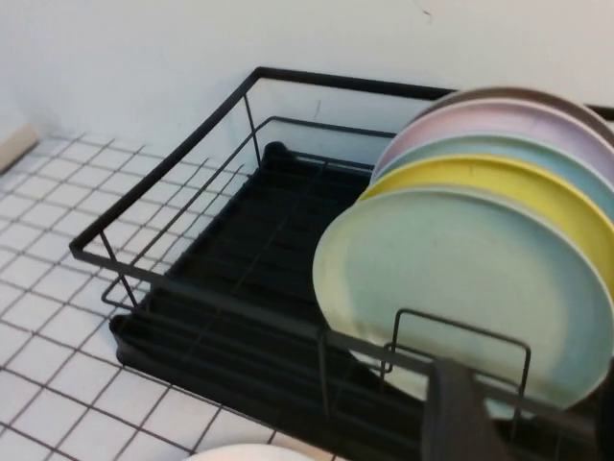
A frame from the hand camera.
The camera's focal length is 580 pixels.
Input: If you stretched a string from point (236,366) straight to point (106,287), how long would it be? Use cm. Leave out the unit.
Output: 17.2
Input: Please identify which of point (345,24) and point (361,148) is nearest the camera.
Output: point (345,24)
Input: So which is further, point (305,193) or point (236,366)?
Output: point (305,193)
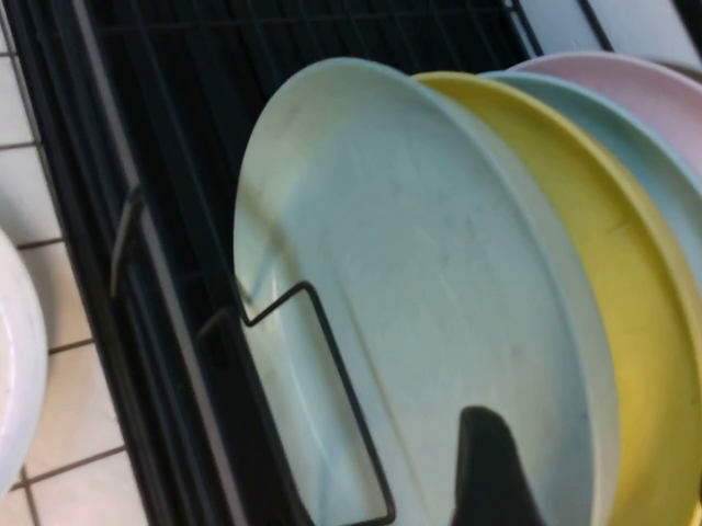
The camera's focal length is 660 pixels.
Input: If you stretched a string from point (518,487) straight to point (475,501), how long would it be? Use cm. Leave out the unit.
Output: 0.7
